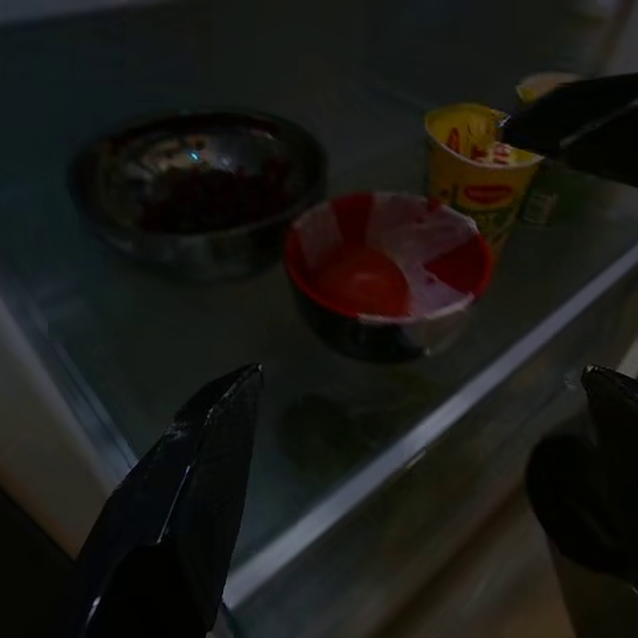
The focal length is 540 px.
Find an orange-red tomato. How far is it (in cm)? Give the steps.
Position in the image: (358, 279)
Opposite edges: (316, 273), (406, 286)
Span in pixels = sqrt((406 - 316)**2 + (286 - 273)**2) = 91 px
Actual span ~ 6.4 cm
Depth = focal length * actual span / span in pixels = 540 * 6.4 / 91 = 38.0 cm
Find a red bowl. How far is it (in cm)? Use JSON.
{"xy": [433, 242], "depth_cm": 38.8}
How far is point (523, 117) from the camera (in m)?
0.121
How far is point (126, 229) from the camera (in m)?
0.333
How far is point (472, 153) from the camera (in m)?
0.400
